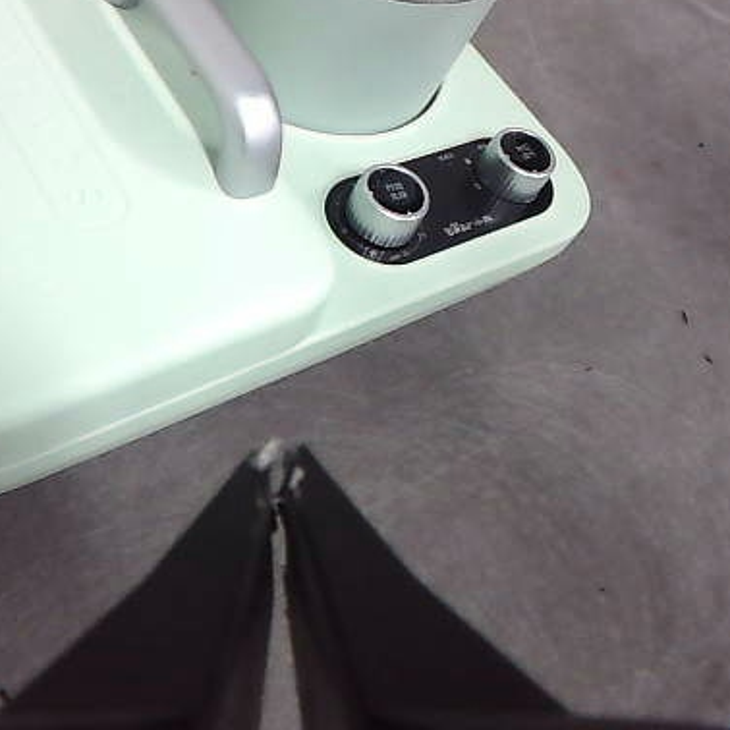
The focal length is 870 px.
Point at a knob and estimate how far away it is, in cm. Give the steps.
Position in the image: (387, 207)
Edges: (352, 188), (419, 221)
Apparent span = sqrt((419 - 352)^2 + (221 - 188)^2) = 75 px
Actual span ≈ 3.2 cm
Distance = focal length * actual span / apparent span = 870 * 3.2 / 75 = 37.1 cm
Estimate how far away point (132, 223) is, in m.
0.32
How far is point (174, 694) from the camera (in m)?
0.07
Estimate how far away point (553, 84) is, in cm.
59.9
